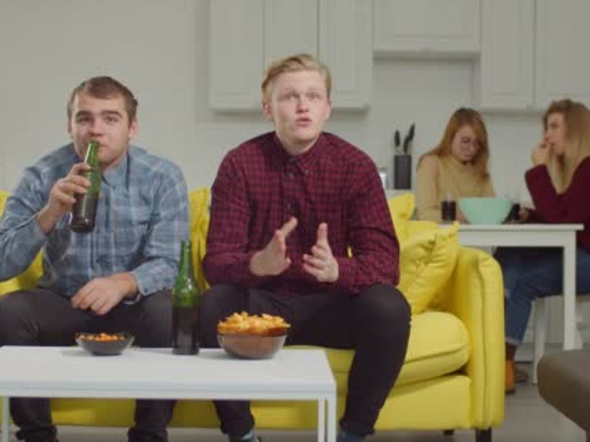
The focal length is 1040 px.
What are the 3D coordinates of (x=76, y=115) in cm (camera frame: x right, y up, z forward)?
(-56, 27, 265)

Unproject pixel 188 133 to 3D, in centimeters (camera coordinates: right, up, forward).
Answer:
(-60, 49, 585)

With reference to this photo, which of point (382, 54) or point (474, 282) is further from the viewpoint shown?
point (382, 54)

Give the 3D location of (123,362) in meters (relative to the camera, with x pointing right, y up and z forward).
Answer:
(-0.32, -0.26, 1.94)

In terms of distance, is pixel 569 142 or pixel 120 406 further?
pixel 569 142

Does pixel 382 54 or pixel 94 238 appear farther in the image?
pixel 382 54

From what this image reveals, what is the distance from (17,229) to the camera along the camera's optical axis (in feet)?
8.28

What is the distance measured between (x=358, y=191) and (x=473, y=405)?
61 centimetres

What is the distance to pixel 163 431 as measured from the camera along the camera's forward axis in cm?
239

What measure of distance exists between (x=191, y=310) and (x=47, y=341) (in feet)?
1.76

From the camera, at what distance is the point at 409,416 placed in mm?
2589

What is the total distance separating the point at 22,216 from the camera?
2.62m

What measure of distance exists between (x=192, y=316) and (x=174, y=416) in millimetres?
512

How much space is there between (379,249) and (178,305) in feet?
2.11

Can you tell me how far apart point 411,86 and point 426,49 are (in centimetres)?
33

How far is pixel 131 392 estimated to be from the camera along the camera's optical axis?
172 centimetres

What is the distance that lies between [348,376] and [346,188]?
1.61ft

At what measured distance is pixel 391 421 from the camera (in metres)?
2.58

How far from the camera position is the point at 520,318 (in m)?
4.12

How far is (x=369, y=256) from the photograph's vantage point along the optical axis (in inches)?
101

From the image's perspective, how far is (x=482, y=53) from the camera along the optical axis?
5.67 metres

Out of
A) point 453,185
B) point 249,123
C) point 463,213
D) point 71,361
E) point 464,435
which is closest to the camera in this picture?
point 71,361

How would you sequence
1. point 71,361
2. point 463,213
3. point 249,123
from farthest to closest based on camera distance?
1. point 249,123
2. point 463,213
3. point 71,361
